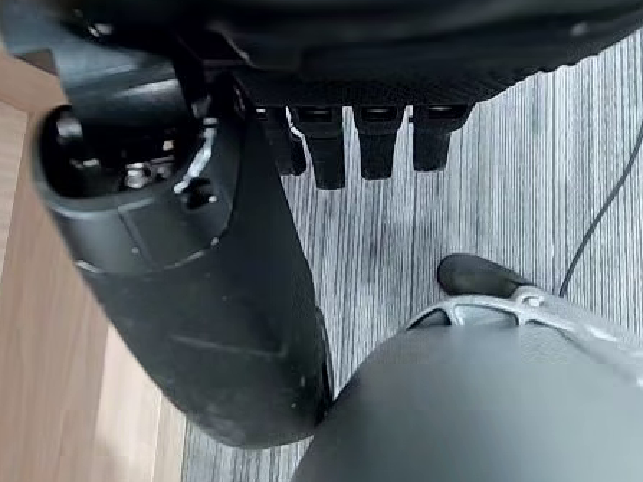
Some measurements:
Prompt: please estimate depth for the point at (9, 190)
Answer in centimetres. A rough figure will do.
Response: 52cm or so.

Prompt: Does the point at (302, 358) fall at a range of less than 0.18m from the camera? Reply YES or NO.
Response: YES

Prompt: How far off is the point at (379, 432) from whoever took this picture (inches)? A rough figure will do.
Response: Estimated at 3in.

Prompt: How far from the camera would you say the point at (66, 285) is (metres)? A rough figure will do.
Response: 0.49m or so.

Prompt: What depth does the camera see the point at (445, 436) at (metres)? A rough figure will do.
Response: I'd estimate 0.08m.

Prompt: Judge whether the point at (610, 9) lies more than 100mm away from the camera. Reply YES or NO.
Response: NO

